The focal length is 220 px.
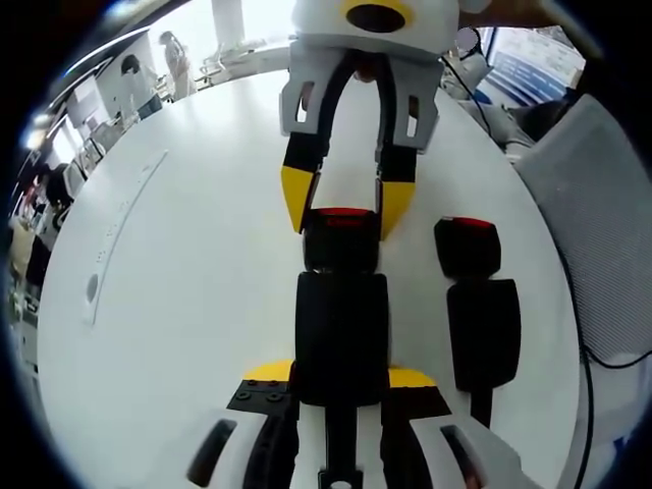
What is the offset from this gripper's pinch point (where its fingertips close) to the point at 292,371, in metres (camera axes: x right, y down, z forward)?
(-0.025, -0.004, -0.020)

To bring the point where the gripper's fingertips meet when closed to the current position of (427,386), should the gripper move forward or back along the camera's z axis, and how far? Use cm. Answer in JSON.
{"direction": "back", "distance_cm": 3.7}

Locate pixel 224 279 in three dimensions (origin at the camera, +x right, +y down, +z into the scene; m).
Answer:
(-0.086, 0.014, 0.150)

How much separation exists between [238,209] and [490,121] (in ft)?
3.546

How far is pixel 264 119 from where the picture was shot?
0.259m

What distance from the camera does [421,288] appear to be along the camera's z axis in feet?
0.487

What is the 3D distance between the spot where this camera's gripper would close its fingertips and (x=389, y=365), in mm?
33

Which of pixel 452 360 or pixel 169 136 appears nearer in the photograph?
pixel 452 360

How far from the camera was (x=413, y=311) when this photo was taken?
14.1 cm

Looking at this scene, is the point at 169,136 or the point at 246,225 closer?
the point at 246,225

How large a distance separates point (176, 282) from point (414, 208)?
0.219m

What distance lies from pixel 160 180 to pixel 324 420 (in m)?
0.332

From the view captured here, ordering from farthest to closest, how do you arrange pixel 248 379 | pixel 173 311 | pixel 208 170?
pixel 208 170 > pixel 173 311 > pixel 248 379

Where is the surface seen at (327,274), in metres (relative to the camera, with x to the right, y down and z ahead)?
(-0.005, 0.008, 0.121)

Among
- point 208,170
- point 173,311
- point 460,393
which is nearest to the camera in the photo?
point 460,393

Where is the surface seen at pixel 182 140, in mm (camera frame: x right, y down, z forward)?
(-261, -206, 256)

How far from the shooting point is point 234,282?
0.490 ft

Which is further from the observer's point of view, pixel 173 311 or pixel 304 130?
pixel 173 311

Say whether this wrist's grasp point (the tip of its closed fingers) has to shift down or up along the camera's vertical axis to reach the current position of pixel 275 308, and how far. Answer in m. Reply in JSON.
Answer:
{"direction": "up", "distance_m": 0.026}

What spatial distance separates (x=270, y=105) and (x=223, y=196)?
0.221 metres

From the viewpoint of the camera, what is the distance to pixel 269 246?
163 mm

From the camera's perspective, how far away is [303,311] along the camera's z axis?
4.37 inches

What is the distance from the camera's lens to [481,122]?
2.171 feet

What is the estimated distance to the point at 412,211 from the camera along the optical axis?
0.589ft

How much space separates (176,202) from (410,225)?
245 mm

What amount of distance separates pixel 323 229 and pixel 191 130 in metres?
0.352

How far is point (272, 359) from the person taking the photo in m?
0.126
